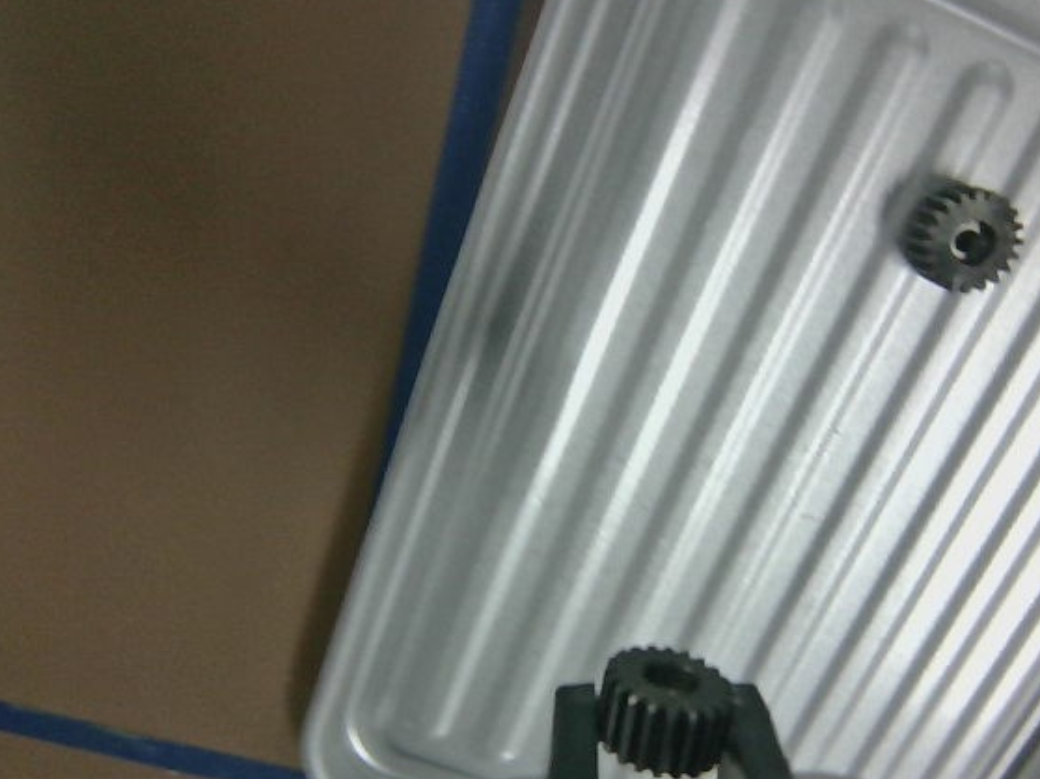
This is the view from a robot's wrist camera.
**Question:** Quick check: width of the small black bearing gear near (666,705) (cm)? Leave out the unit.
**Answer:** 2

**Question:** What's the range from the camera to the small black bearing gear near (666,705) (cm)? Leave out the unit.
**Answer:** 14

